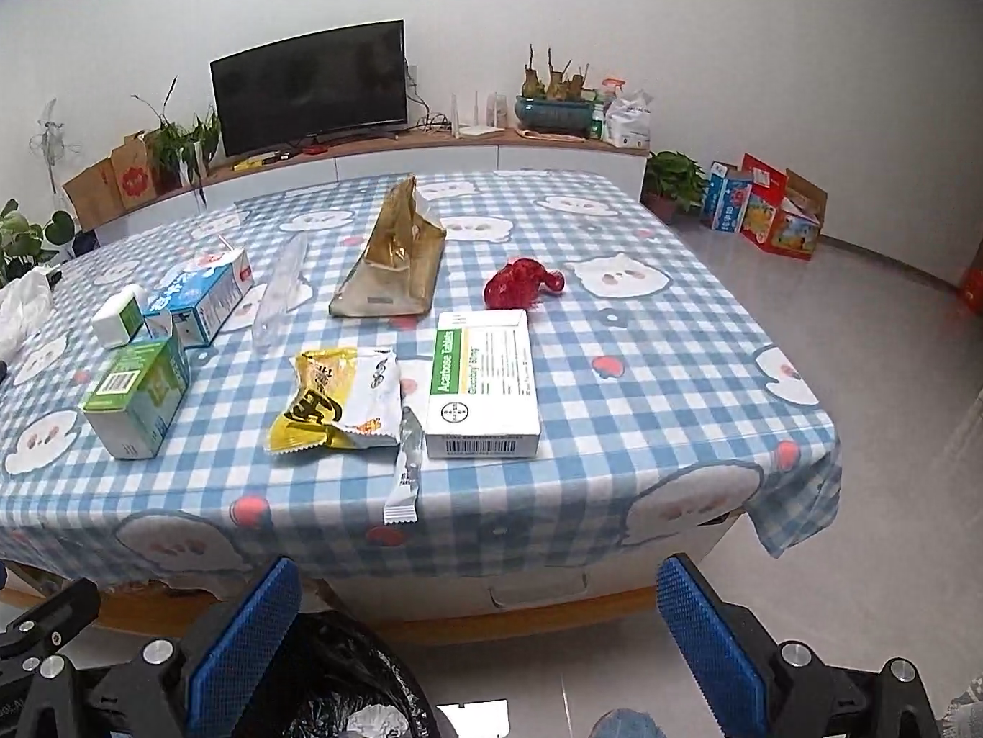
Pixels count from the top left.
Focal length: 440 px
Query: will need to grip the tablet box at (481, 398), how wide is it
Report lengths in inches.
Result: 2.4 in
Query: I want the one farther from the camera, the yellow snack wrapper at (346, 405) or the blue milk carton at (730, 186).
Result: the blue milk carton
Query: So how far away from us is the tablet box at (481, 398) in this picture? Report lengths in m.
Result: 0.248 m
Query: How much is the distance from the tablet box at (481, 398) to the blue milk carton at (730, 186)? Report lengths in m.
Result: 2.061 m
